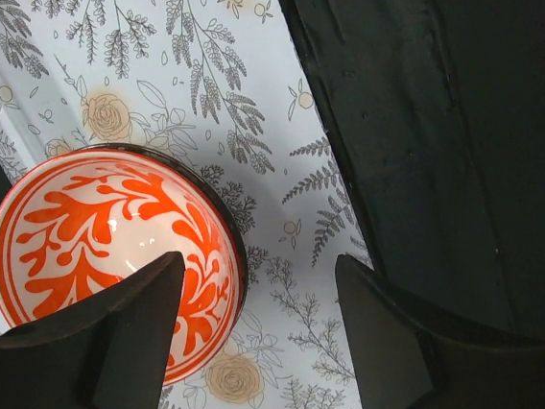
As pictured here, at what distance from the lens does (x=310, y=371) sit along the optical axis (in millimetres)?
247

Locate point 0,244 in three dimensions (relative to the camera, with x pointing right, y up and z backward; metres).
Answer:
(-0.122, -0.018, -0.163)

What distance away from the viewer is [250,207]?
22.4 cm

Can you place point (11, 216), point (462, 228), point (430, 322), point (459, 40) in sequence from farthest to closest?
point (462, 228) → point (459, 40) → point (11, 216) → point (430, 322)

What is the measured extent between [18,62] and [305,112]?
6.65 inches

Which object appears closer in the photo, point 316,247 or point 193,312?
point 193,312

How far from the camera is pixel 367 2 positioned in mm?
194

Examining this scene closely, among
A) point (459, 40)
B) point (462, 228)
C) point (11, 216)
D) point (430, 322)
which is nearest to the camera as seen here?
point (430, 322)

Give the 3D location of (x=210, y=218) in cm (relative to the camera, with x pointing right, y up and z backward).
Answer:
(-2.7, -0.6, -16.6)

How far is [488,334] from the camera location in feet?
0.242

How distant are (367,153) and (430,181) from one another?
1.51 inches

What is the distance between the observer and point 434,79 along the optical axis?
0.200 m

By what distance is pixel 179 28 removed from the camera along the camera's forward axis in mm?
204

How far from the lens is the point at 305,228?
224mm

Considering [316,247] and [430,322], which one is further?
[316,247]

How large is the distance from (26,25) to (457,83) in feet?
0.782

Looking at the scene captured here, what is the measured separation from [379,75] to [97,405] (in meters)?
0.192

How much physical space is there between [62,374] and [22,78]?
218mm

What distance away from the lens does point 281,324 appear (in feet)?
0.789

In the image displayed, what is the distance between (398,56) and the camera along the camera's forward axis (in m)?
0.199

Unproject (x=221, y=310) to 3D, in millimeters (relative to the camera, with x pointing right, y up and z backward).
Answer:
(-24, -50, -177)

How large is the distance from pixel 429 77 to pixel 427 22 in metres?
0.026

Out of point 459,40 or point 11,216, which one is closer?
point 11,216
